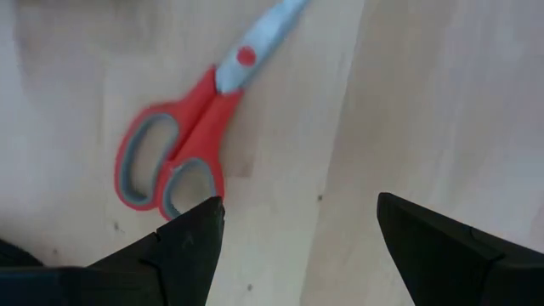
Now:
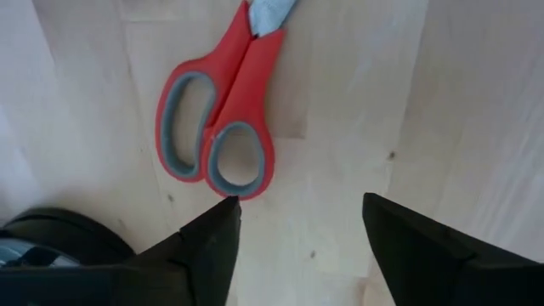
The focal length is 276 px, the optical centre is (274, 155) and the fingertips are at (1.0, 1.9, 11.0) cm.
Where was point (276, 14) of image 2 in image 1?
[238, 77]
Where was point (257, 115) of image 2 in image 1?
[213, 153]
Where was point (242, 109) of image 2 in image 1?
[201, 147]
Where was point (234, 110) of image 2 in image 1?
[194, 147]
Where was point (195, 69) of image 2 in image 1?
[162, 111]
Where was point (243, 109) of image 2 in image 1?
[202, 147]
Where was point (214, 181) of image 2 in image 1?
[167, 209]
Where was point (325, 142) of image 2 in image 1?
[267, 182]
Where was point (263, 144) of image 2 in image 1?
[216, 178]
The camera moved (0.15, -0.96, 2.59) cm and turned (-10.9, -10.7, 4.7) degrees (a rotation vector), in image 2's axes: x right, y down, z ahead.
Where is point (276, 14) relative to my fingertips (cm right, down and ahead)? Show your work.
In image 1: (238, 77)
Lens distortion: small
Corrected for the turn = (238, 77) rotated by (10.9, 10.7, -4.7) degrees = (280, 19)
Parallax in y = 19 - 14 = 5 px, too small to triangulate
Estimated depth ≈ 11.3 cm
Right of the camera = (x - centre x) · depth / focal length = (276 - 274) · 11.3 / 276 = 0.1 cm
Down from the camera = (y - centre y) · depth / focal length = (14 - 155) · 11.3 / 276 = -5.8 cm
From the fingertips = (right, down, depth) - fingertips = (0.1, -5.8, 11.3) - (1.0, 1.9, 11.0) = (-0.9, -7.7, 0.3) cm
Would closing now pinch that exact spot? no
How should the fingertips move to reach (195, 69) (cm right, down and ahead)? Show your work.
In image 1: (162, 111)
Lens distortion: small
Corrected for the turn = (162, 111) rotated by (10.9, 10.7, -4.7) degrees = (210, 66)
Parallax in x = 210 - 195 = 15 px
Pixels from centre = 210 - 274 = -64 px
Depth = (focal length · move right - pixels from centre · move ahead) / parallax = (276 · 0.15 - (-64) · 2.59) / 15 = (41.4 - (-165.76)) / 15 = 207.16 / 15 = 13.8 cm
Right of the camera = (x - centre x) · depth / focal length = (195 - 274) · 13.8 / 276 = -4.0 cm
Down from the camera = (y - centre y) · depth / focal length = (69 - 155) · 13.8 / 276 = -4.3 cm
From the fingertips = (right, down, depth) - fingertips = (-4.0, -4.3, 13.8) - (1.0, 1.9, 11.0) = (-5.0, -6.2, 2.8) cm
Would closing now pinch that exact spot? no
